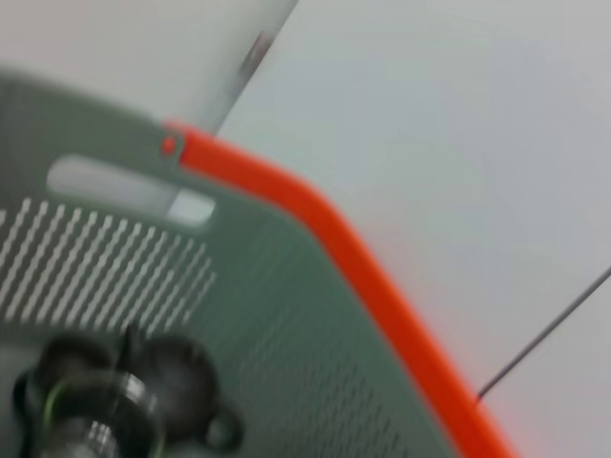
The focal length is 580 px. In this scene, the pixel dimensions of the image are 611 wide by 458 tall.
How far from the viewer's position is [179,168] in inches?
14.24

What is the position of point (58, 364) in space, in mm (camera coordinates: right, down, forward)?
(-160, 84, 371)

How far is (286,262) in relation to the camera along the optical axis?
41.9 cm

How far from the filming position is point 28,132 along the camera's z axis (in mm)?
299

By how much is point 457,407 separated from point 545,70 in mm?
207

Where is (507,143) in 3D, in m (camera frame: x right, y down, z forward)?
(0.121, -0.055, 0.361)

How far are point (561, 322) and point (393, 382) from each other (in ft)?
0.331

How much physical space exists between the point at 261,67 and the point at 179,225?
9.92 inches

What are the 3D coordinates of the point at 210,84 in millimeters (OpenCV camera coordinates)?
(-101, -148, 582)

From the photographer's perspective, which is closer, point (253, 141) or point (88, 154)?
point (88, 154)

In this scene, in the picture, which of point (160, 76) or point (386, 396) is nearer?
point (386, 396)

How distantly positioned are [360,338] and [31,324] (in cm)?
21.5

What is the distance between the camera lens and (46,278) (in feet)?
1.207

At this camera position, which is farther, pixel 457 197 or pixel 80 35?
pixel 80 35

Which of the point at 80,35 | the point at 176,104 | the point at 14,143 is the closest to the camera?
the point at 14,143

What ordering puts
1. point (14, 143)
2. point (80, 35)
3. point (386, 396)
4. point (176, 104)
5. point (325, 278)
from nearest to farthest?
point (14, 143), point (386, 396), point (325, 278), point (80, 35), point (176, 104)

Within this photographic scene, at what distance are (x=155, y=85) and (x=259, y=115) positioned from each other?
0.103 m

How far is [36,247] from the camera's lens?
352 mm

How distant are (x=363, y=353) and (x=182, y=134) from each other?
0.177m

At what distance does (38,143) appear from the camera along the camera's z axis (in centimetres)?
30.8

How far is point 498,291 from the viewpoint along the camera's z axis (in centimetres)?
34.1

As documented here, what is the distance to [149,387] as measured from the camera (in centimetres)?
38.9

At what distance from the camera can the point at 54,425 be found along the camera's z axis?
34.7 cm
